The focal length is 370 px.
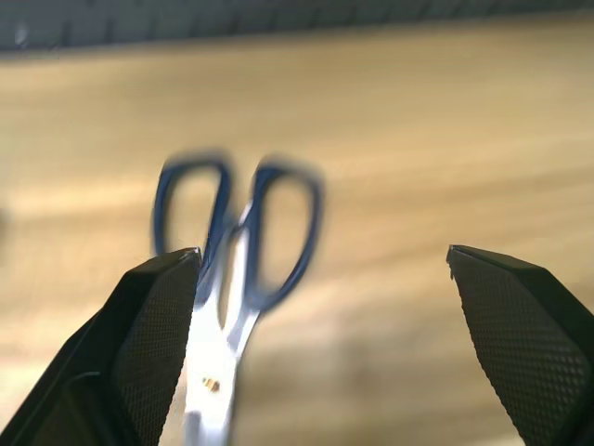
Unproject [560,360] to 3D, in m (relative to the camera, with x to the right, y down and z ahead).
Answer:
(0.045, 0.023, 0.062)

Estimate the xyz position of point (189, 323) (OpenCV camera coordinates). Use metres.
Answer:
(-0.028, 0.026, 0.096)

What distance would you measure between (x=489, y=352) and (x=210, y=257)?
14.0 cm

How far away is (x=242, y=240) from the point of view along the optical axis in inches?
7.72

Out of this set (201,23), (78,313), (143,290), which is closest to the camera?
(143,290)

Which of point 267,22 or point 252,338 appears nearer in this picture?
point 252,338

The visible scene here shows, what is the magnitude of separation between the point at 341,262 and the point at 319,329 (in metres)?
0.037

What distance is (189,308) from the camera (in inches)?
3.80

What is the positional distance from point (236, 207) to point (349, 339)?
9.2 cm

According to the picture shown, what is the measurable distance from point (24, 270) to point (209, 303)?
9.6cm

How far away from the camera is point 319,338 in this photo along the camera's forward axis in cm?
18.1

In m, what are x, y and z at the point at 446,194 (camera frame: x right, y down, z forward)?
(0.088, -0.018, 0.213)

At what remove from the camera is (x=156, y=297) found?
7.4 centimetres

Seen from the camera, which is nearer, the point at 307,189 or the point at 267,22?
the point at 307,189

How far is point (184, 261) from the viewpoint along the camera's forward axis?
92 millimetres

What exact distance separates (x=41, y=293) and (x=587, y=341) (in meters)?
0.213

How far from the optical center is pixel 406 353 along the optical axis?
179mm

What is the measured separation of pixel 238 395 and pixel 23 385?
0.097 meters

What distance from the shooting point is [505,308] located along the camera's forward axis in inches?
3.04

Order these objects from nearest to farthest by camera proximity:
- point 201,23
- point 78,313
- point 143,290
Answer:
point 143,290 → point 78,313 → point 201,23

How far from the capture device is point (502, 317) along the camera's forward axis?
78 mm

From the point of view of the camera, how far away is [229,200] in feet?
0.667

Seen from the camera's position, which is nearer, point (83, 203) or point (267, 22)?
point (83, 203)
